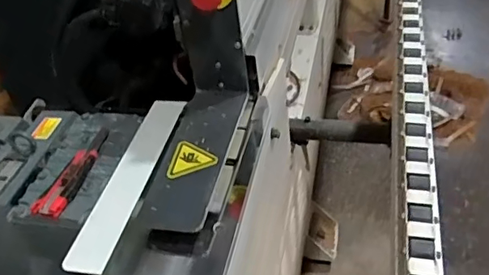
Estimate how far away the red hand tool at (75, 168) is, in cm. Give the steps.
Opposite edges: (107, 129), (34, 214)
Real size across the line of sight: about 15.6 cm
Size in the image = sqrt((107 - 34)^2 + (214 - 129)^2) = 112 px
Focal length: about 520 px
Distance = focal length * real size / size in the image = 520 * 15.6 / 112 = 72.4 cm
